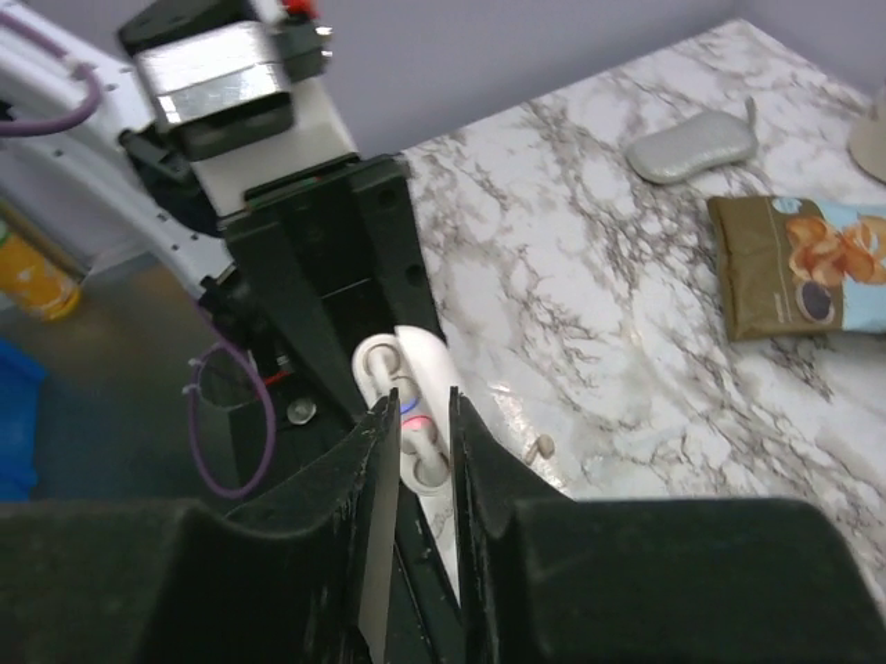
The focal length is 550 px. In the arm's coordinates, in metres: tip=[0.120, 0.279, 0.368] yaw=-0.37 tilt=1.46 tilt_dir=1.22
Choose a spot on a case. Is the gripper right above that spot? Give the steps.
Case: pixel (416, 415)
Going straight down, the gripper lands at: (457, 485)
Gap right in the image ≈ -0.013 m
Gap up in the image ≈ 0.023 m
Image right, in the arm's axes = (cos(yaw), sin(yaw)) = (cos(-0.37), sin(-0.37)) = (0.932, -0.362)
Image up, in the arm's axes = (-sin(yaw), cos(yaw)) = (0.362, 0.932)
Move = gap right * image right + gap up * image up = -0.013 * (0.932, -0.362) + 0.023 * (0.362, 0.932) = (-0.004, 0.026) m
Target = tip + move = (0.120, 0.279) + (-0.004, 0.026) = (0.116, 0.305) m
Length of the move = sqrt((-0.004)^2 + 0.026^2) = 0.026 m
Lined up (within 0.02 m)? 0.026 >= 0.02, so no
